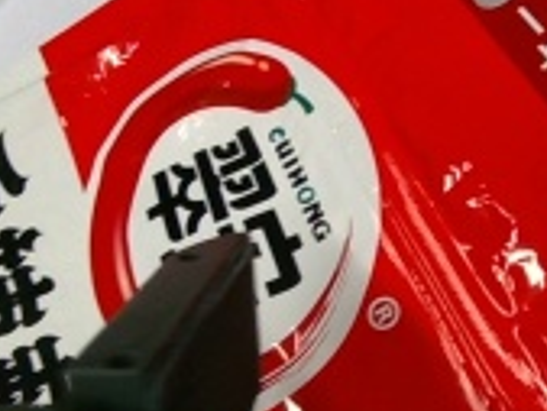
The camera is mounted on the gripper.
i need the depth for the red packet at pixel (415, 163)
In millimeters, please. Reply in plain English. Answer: Relative to the camera, the red packet at pixel (415, 163) sits at a depth of 118 millimeters.
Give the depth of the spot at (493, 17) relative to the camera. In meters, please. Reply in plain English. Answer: From the lens, the spot at (493, 17) is about 0.12 meters away.
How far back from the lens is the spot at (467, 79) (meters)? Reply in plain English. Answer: The estimated depth of the spot at (467, 79) from the camera is 0.12 meters.
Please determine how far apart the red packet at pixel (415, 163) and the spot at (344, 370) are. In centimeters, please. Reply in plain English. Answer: The 3D distance between the red packet at pixel (415, 163) and the spot at (344, 370) comes to 4 centimeters.
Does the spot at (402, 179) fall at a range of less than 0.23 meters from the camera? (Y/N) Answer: Y.
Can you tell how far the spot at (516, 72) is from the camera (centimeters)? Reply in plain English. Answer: The spot at (516, 72) appears at a camera distance of 11 centimeters.
